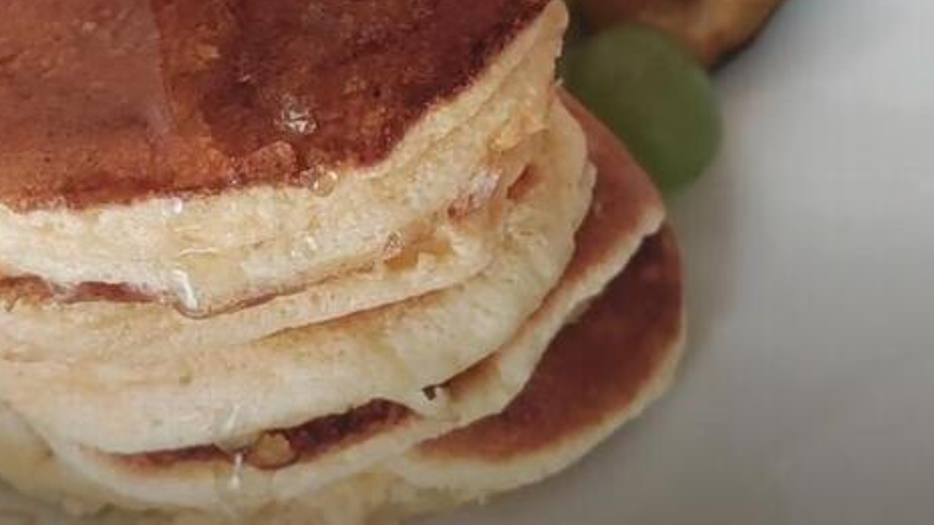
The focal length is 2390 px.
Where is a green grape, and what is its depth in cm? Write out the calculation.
Location: (649, 99)
Endpoints: (592, 37), (707, 165)
Size in pixels = √((707 − 592)² + (165 − 37)²) = 172 px
Real size ≈ 2.2 cm
Distance = focal length × real size ÷ size in pixels = 2390 × 2.2 ÷ 172 = 30.6 cm
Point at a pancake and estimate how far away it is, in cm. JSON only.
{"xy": [180, 79], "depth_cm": 25.2}
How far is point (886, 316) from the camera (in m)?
0.28
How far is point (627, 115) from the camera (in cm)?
30.1
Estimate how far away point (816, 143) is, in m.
0.30
